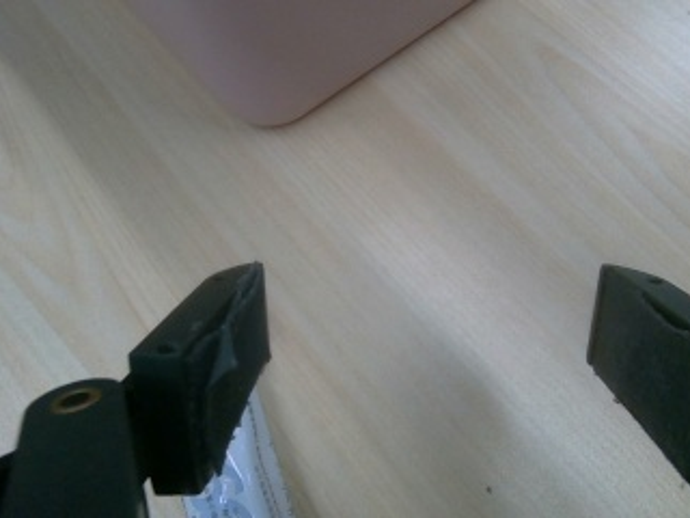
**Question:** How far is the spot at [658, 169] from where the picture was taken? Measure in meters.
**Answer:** 0.168

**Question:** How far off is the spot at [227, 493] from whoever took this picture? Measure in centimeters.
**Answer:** 13.4

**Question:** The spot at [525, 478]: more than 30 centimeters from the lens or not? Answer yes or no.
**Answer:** No.

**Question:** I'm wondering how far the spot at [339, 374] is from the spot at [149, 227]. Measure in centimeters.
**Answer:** 8.3

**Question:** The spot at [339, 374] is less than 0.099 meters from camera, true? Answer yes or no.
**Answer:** No.

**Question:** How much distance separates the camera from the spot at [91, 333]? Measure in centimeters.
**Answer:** 15.6

